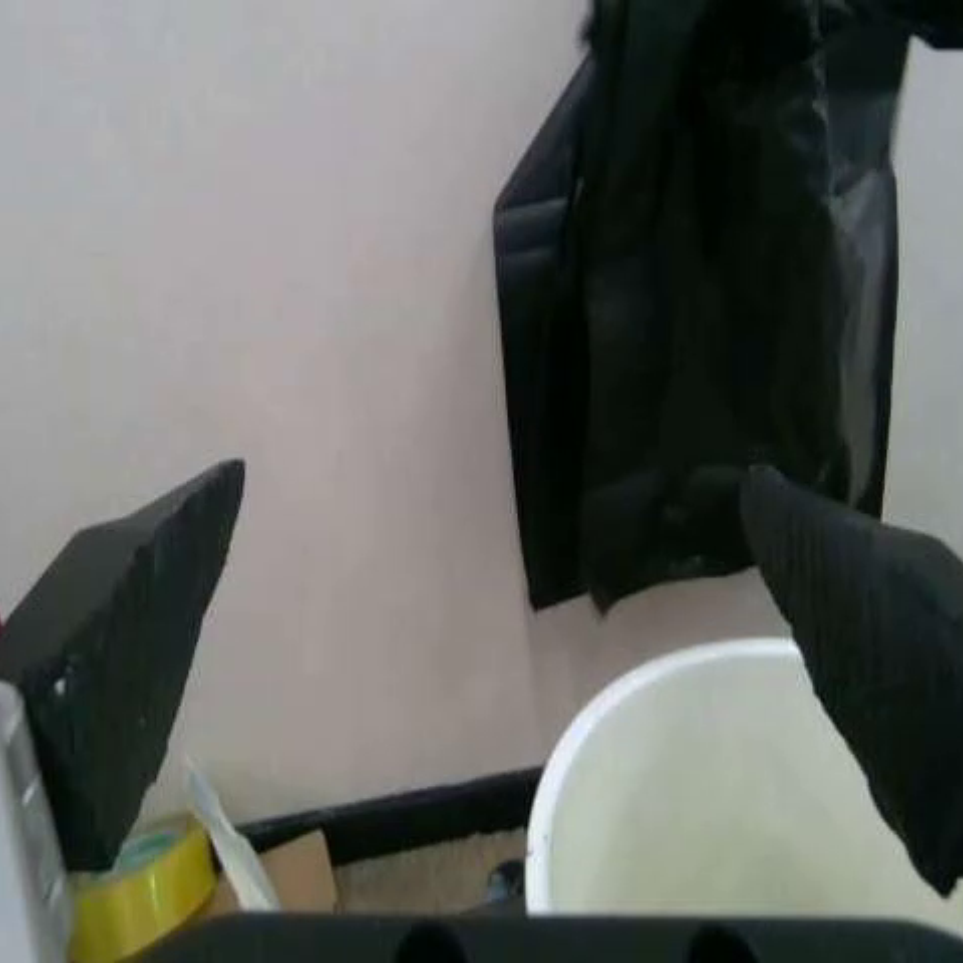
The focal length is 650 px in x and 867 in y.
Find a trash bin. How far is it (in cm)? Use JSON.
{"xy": [705, 791], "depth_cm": 38.0}
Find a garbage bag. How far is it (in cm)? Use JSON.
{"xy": [695, 221], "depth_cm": 44.1}
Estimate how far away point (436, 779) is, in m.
0.63
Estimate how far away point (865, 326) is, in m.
0.48
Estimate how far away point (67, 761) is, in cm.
7.4
